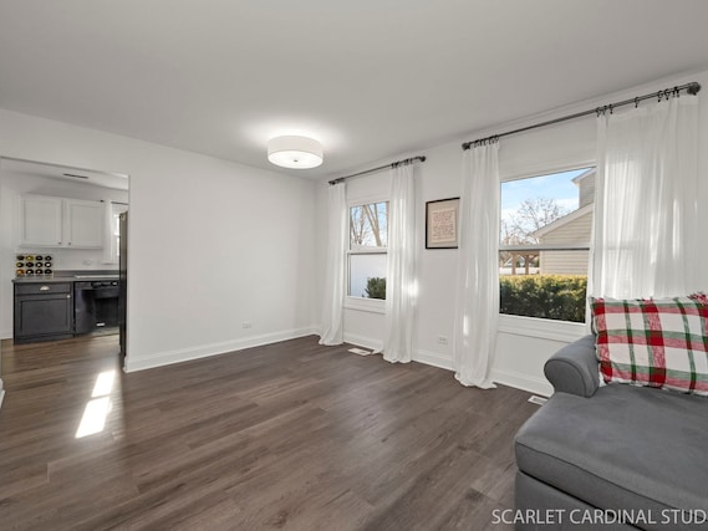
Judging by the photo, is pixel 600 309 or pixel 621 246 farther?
pixel 621 246

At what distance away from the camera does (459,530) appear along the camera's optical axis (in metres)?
1.49

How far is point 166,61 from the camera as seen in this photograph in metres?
2.19

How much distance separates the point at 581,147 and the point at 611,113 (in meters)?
0.30

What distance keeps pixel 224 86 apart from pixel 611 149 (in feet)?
10.1

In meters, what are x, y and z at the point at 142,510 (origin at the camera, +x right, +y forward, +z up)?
(-1.04, 1.58, -1.20)

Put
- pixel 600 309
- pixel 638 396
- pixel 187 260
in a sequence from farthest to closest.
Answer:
pixel 187 260 > pixel 600 309 > pixel 638 396

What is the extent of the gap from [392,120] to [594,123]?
67.4 inches

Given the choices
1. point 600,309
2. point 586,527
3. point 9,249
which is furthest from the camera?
point 9,249

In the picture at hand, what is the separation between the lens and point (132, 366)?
3.54 metres

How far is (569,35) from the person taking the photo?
1.95 meters

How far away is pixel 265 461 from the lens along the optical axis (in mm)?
1987

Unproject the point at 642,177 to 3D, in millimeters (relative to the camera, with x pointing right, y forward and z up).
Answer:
(2143, 2444, 656)

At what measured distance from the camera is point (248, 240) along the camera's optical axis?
4592 mm

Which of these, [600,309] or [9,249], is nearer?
[600,309]

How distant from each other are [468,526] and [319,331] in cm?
408

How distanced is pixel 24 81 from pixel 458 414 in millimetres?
4242

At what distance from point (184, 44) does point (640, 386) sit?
3.41 meters

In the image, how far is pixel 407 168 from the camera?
4.00m

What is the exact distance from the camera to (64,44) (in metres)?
2.02

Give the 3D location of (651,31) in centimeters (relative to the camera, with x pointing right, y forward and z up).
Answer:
(173, 192, 136)

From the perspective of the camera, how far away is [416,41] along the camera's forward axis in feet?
6.59

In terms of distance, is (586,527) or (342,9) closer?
(586,527)
